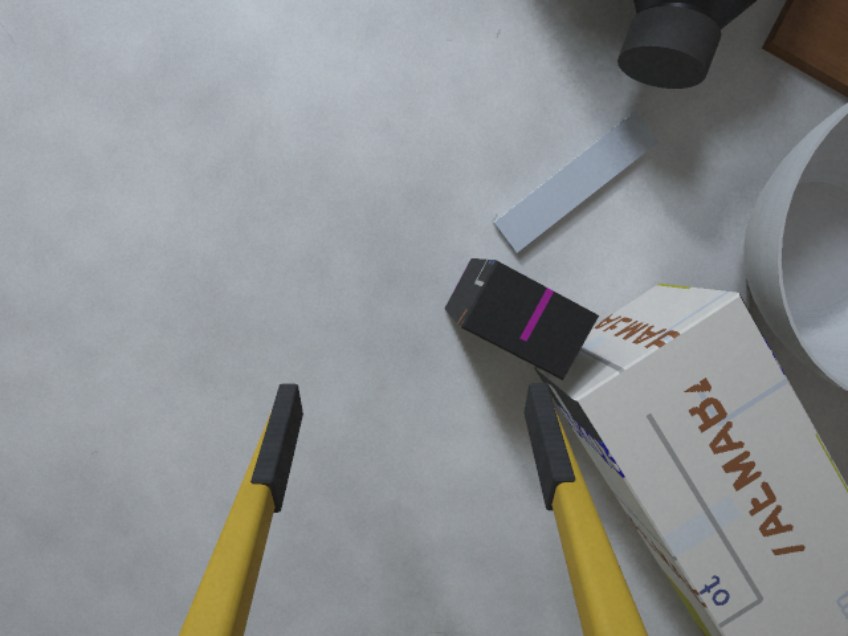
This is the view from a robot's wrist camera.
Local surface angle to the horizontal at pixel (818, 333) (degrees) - 55°
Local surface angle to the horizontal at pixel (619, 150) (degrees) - 0°
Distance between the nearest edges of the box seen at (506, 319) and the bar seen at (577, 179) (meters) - 0.01 metres
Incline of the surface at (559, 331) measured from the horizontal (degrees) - 0°
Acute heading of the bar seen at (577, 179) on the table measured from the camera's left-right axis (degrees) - 38°
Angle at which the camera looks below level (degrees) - 82°
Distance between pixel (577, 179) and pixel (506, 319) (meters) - 0.08 metres
